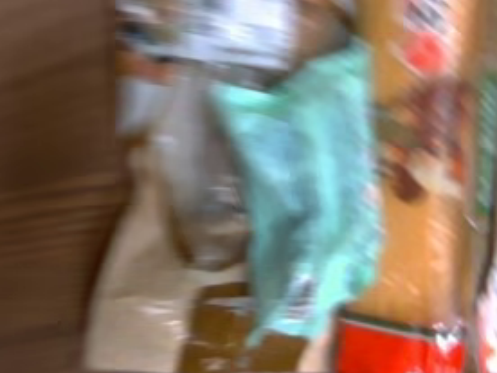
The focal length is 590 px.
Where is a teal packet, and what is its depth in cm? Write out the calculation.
Location: (296, 127)
Endpoints: (247, 200), (376, 182)
Span in the image = √((376 − 247)² + (200 − 182)²) = 130 px
True span ≈ 5.9 cm
Distance = focal length × true span / span in the image = 590 × 5.9 / 130 = 26.8 cm
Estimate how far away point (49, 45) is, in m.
0.287
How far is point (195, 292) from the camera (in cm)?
27.6
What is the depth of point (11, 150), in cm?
29.1
